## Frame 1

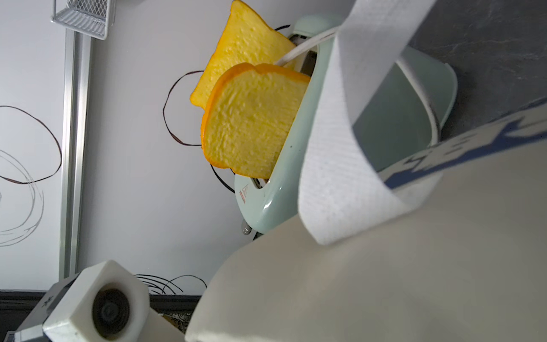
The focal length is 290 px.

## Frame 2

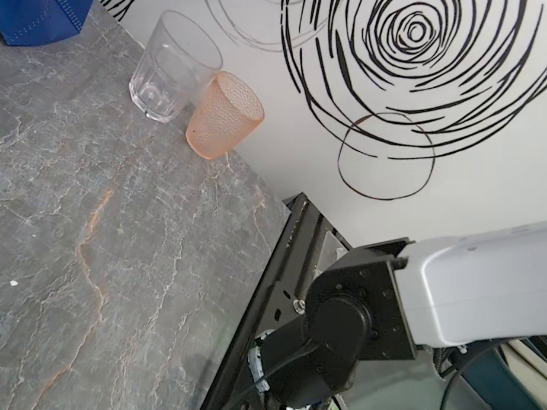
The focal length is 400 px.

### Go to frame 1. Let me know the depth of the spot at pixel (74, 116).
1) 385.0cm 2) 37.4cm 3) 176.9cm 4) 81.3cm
2)

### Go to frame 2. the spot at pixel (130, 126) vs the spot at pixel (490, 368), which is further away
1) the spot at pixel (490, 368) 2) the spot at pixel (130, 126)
1)

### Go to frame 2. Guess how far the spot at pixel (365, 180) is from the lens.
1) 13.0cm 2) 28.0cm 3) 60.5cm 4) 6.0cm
3)

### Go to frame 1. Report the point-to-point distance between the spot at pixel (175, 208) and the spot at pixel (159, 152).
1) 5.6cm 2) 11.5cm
2)

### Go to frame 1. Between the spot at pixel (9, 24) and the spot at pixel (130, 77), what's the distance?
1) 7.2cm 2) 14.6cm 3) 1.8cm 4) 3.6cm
2)

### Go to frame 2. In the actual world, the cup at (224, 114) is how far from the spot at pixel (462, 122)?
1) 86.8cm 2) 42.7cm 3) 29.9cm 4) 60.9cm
3)

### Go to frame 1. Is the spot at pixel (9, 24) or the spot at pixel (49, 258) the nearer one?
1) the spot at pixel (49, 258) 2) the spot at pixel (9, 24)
2)

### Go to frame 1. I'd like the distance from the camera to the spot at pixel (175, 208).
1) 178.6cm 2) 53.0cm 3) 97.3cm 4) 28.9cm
2)

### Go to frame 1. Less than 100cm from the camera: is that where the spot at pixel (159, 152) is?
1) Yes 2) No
1)

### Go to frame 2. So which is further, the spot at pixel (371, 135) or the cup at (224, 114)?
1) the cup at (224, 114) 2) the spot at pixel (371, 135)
2)

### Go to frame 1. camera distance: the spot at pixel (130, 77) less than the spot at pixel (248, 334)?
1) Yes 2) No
2)

